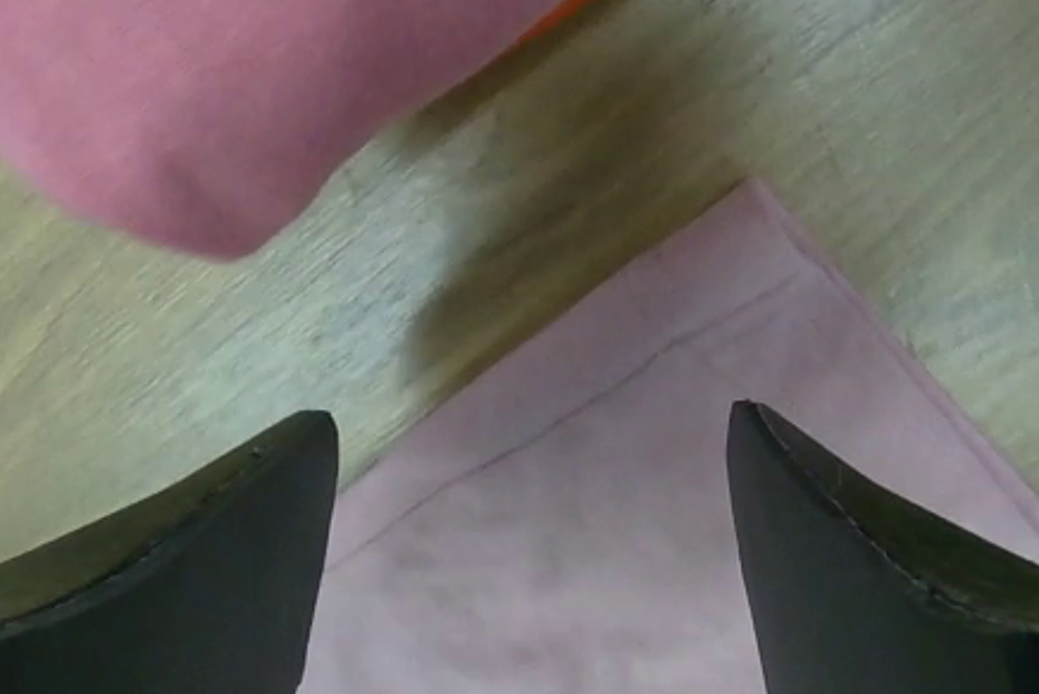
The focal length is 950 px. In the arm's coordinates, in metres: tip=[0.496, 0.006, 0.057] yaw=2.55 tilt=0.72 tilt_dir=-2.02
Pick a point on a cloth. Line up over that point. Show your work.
Cloth: pixel (534, 690)
Spot straight below the gripper: (552, 391)
Offset right in the picture ≈ -0.004 m
Offset up in the picture ≈ -0.062 m
Picture right, in the arm's axes = (cos(yaw), sin(yaw)) = (cos(2.55), sin(2.55)) = (-0.830, 0.558)
Picture up, in the arm's axes = (-sin(yaw), cos(yaw)) = (-0.558, -0.830)
Move = offset right · picture right + offset up · picture up = -0.004 · (-0.830, 0.558) + (-0.062) · (-0.558, -0.830) = (0.038, 0.049) m
Target = tip + move = (0.496, 0.006) + (0.038, 0.049) = (0.534, 0.055) m
Length of the move = √(0.038² + 0.049²) = 0.062 m
Lined up already (within 0.02 m)? 0.062 ≥ 0.02, so no
